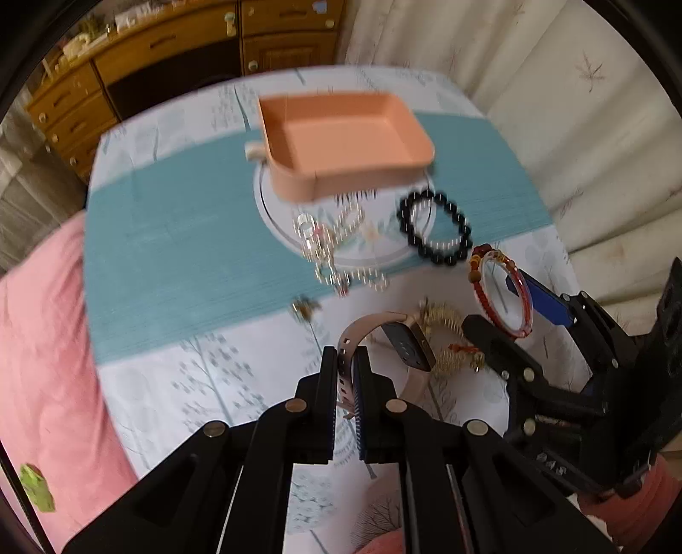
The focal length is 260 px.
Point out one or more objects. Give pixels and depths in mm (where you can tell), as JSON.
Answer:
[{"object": "pink-banded watch", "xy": [386, 340]}, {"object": "floral tablecloth", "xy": [171, 384], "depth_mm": 193}]

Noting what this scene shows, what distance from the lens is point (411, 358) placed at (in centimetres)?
13.9

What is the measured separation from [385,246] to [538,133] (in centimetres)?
36.2

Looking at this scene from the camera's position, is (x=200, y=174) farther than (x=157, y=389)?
Yes

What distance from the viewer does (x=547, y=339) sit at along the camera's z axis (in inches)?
10.58

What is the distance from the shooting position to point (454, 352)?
240 millimetres

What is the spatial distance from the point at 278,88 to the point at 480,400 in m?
0.483

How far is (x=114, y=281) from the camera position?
20.2 centimetres

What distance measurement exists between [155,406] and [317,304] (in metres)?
0.188

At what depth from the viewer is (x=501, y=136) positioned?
35.5 cm

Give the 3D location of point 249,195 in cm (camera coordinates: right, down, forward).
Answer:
(-9.3, -9.6, 24.7)

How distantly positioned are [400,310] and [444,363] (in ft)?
0.234

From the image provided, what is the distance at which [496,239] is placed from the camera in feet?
0.940

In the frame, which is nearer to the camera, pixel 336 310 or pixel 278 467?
pixel 278 467

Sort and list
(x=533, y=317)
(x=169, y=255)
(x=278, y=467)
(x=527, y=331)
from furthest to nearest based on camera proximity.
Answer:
(x=533, y=317) → (x=169, y=255) → (x=527, y=331) → (x=278, y=467)

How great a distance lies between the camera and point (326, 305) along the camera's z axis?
0.766ft

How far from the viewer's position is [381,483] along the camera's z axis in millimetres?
201

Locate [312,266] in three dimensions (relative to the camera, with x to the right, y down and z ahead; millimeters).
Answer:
(-25, -20, 239)
